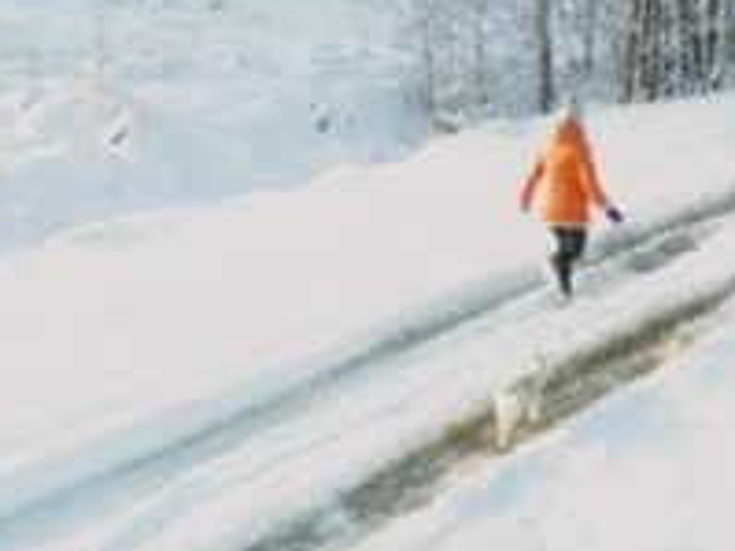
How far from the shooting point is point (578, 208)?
9542 mm

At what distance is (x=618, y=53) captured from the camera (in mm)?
25426

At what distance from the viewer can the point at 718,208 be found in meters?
11.9

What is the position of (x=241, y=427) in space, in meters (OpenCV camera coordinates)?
(-0.63, 0.79, 7.37)

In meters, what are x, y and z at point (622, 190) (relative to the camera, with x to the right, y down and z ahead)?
(2.38, -0.79, 12.73)

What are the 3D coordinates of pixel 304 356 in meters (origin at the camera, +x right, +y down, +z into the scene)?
(-0.34, 0.47, 8.12)

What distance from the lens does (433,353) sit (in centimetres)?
840

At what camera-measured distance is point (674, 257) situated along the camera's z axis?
10.4 metres

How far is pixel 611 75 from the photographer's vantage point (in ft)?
85.7

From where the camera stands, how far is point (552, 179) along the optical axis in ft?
31.3

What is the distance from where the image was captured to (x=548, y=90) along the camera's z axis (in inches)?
949

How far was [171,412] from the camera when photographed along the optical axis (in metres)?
7.35
